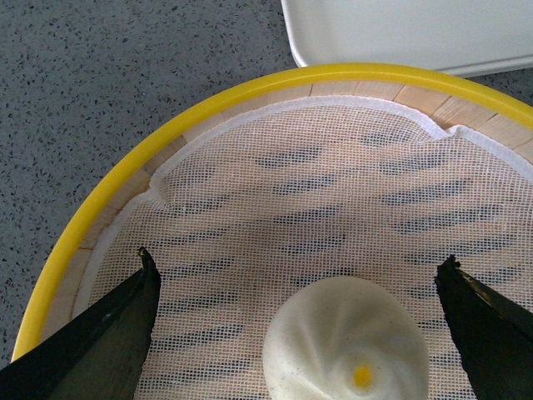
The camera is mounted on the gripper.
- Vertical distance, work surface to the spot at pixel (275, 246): 0.023 m
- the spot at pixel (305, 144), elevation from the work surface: 0.028 m
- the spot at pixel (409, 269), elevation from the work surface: 0.019 m
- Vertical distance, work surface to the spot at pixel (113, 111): 0.000 m
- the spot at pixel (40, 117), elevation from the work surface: 0.000 m
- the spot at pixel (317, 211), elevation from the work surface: 0.021 m
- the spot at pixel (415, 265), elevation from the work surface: 0.019 m
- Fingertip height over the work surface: 0.060 m
